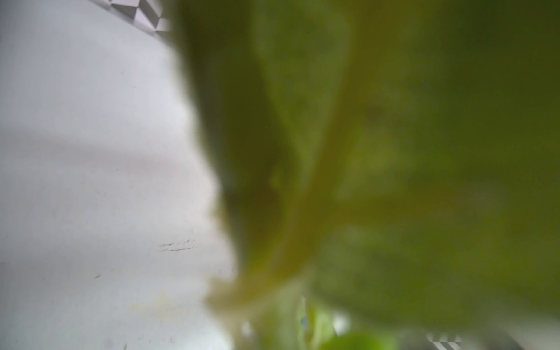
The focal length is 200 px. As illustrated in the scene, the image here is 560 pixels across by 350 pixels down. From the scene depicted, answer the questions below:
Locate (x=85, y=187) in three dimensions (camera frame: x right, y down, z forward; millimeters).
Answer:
(-196, 10, 192)

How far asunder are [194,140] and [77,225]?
0.537 ft

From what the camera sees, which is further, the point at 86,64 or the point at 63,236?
the point at 86,64

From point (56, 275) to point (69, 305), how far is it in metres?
0.025

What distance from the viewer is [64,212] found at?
17.5 centimetres

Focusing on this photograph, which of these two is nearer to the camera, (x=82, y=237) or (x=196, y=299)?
(x=82, y=237)

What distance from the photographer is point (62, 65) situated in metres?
0.218

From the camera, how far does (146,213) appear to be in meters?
0.219

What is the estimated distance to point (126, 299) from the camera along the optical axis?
18.2cm

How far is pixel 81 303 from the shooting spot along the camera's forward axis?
0.531ft

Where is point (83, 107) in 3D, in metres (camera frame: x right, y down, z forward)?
(-0.223, -0.072, 0.216)

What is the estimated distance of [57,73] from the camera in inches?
8.32

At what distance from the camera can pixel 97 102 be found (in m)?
0.228

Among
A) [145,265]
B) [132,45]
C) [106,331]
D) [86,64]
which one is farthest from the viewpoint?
[132,45]

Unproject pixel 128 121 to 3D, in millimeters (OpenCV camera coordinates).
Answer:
(-195, -65, 244)

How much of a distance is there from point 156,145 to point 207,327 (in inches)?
8.57

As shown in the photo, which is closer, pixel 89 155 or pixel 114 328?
pixel 114 328

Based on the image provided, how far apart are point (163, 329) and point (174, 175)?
0.159m

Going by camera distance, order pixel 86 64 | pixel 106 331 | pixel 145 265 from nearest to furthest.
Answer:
pixel 106 331 < pixel 145 265 < pixel 86 64

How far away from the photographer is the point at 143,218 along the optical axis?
215 mm

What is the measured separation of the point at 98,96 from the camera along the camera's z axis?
0.231 metres
